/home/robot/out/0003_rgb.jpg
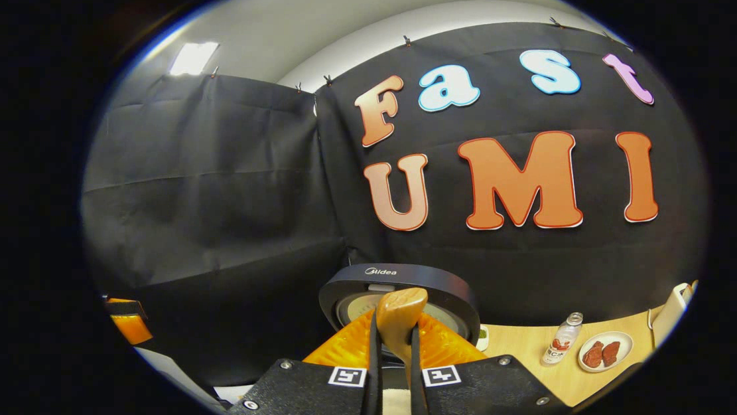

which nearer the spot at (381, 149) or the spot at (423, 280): spot at (423, 280)
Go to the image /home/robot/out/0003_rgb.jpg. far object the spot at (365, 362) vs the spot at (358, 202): spot at (358, 202)
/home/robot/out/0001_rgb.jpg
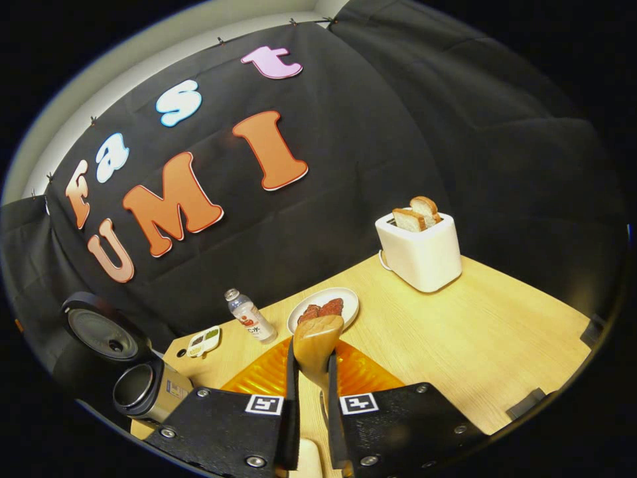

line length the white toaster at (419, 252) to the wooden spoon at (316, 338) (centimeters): 33.0
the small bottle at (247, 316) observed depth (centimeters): 46.0
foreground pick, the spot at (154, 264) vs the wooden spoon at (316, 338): wooden spoon at (316, 338)
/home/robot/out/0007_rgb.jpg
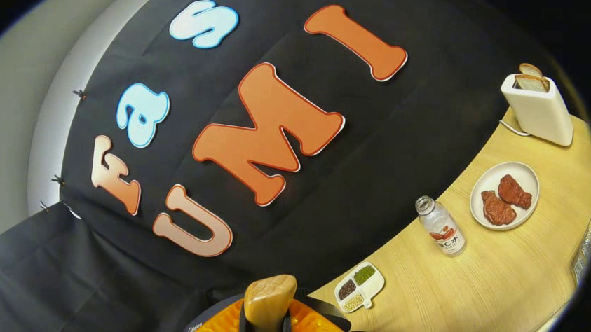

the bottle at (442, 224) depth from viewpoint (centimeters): 35.4
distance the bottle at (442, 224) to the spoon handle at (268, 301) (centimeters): 39.9
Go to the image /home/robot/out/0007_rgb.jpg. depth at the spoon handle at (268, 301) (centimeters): 9.4
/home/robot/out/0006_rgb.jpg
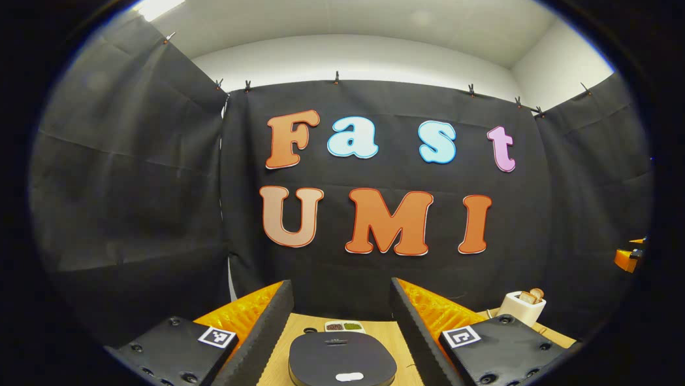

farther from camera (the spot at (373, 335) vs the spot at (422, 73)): spot at (422, 73)
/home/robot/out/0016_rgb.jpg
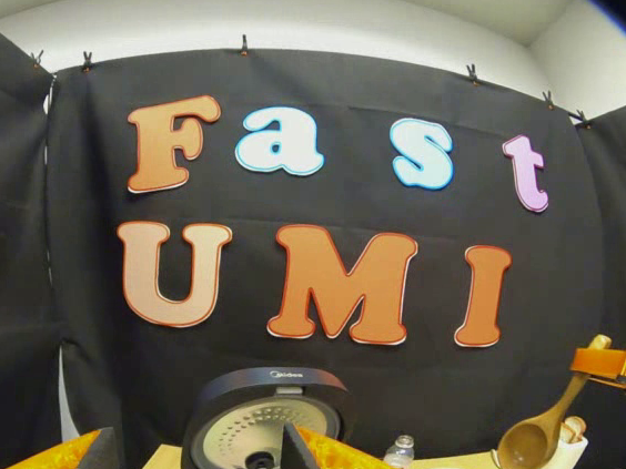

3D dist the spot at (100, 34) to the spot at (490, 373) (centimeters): 169.1
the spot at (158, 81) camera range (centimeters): 86.4
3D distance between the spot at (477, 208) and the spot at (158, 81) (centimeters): 95.8
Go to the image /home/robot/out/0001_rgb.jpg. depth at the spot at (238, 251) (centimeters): 67.3
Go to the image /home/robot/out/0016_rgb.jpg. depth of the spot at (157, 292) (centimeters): 77.0
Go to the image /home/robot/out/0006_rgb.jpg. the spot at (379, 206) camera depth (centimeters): 79.9
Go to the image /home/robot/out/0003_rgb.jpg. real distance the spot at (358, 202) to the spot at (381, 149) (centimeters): 27.4
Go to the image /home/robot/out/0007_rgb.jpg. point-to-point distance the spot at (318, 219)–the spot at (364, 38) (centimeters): 60.3
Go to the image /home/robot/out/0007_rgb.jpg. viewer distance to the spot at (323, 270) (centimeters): 69.6
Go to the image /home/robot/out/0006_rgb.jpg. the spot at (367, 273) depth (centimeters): 78.2
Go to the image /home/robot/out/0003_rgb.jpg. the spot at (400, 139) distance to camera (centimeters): 71.5
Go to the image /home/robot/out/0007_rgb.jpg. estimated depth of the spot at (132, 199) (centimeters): 64.2
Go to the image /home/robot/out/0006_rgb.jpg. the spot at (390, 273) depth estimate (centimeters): 77.3
